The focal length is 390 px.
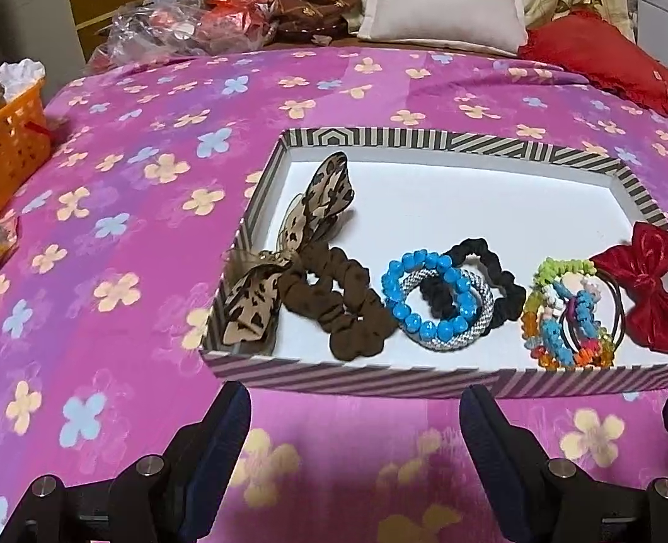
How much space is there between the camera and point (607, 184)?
0.32 m

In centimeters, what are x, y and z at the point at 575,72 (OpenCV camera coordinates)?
(46.3, -40.4, 58.2)

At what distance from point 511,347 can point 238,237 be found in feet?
0.59

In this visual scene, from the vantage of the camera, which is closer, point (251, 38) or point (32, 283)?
point (32, 283)

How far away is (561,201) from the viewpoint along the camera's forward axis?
0.30 metres

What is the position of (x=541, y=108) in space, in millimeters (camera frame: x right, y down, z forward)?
(286, -235, 456)

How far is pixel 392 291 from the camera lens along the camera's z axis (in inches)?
8.87

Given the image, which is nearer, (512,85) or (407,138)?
(407,138)

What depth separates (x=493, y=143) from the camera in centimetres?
31.5

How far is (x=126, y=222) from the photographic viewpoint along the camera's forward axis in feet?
1.05

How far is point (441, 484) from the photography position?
0.16 meters

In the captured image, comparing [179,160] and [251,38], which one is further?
[251,38]

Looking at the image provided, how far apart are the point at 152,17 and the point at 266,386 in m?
1.01

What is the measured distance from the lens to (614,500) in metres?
0.06

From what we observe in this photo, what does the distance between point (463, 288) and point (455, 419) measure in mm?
75

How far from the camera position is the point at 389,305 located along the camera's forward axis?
21.9cm

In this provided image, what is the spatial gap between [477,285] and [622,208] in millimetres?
218

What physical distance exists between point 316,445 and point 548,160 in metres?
0.32

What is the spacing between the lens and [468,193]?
12.26 inches

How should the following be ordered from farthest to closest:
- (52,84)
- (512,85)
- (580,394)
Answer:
(52,84) > (512,85) > (580,394)

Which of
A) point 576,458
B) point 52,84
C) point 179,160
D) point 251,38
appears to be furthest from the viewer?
point 52,84

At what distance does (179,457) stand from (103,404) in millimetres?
169

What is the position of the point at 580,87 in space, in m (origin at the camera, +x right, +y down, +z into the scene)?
(0.443, -0.349, 0.549)
